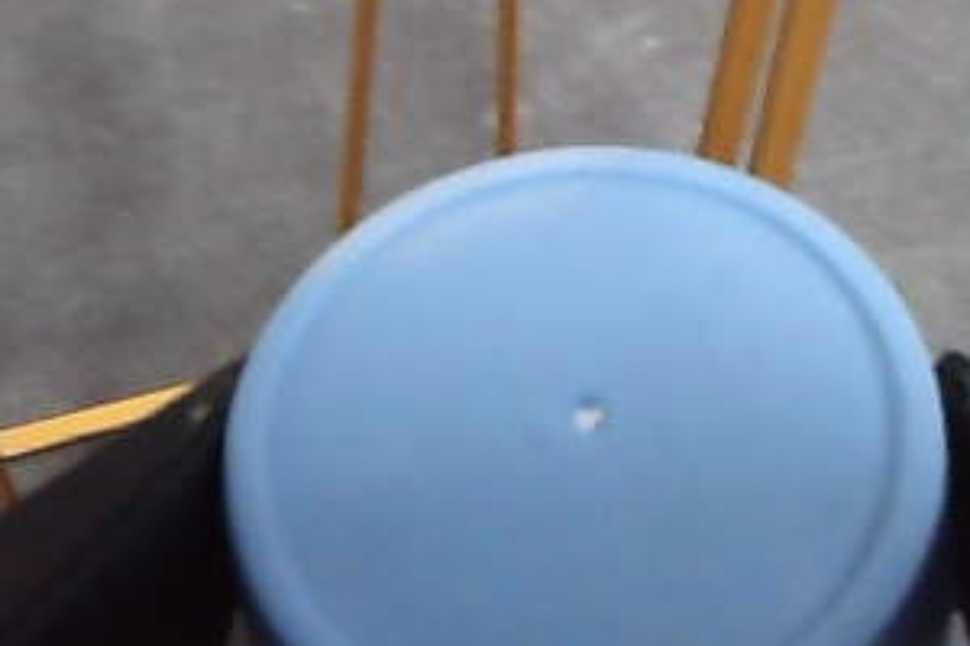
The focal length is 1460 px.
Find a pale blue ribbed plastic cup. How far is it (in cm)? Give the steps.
Position in the image: (586, 434)
Opposite edges: (231, 518), (939, 518)
Apparent size = 939 - 231 = 708 px
Real size ≈ 5.0 cm
Distance from the camera = focal length * real size / apparent size = 1460 * 5.0 / 708 = 10.3 cm
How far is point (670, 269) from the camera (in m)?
0.118
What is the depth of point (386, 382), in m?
0.112
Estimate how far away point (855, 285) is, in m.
0.116
